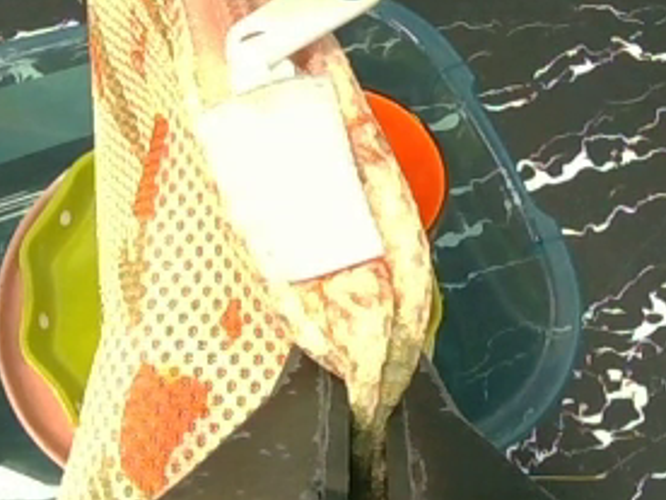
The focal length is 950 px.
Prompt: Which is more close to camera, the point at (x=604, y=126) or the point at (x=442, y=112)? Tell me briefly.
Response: I'd say the point at (x=442, y=112).

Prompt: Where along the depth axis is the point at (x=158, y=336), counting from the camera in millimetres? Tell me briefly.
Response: 167 mm.

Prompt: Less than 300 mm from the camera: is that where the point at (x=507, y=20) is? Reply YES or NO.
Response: NO

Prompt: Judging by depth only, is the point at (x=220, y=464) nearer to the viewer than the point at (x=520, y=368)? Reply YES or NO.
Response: YES

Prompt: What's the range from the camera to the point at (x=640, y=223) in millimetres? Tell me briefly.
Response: The camera is 522 mm from the point at (x=640, y=223).

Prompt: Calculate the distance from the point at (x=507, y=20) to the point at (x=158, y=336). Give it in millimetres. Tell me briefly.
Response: Around 464 mm.

